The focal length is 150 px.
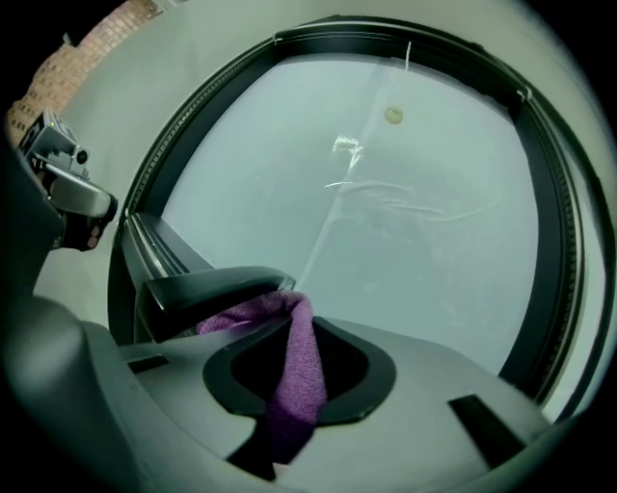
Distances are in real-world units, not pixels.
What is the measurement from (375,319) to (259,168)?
0.275 metres

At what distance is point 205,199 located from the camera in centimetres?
24.0

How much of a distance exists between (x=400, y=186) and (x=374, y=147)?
0.070 m

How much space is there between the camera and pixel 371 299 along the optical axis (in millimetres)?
154

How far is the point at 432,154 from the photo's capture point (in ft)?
0.502

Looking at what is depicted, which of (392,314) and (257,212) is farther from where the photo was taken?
(257,212)

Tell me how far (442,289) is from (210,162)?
45.9cm

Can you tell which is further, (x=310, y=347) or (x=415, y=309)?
(x=415, y=309)

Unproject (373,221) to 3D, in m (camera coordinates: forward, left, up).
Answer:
(0.165, -0.077, 0.028)

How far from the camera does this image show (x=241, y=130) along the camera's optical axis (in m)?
0.252

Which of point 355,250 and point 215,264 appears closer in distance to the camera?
point 355,250

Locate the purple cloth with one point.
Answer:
(297, 366)

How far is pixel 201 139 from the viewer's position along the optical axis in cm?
28.1

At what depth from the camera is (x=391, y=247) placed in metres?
0.156

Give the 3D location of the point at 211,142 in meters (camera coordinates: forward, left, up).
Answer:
(0.275, 0.241, 0.256)

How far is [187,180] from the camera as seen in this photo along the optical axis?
273mm

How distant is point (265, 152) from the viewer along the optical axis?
22.1cm

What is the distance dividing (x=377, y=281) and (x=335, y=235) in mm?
74
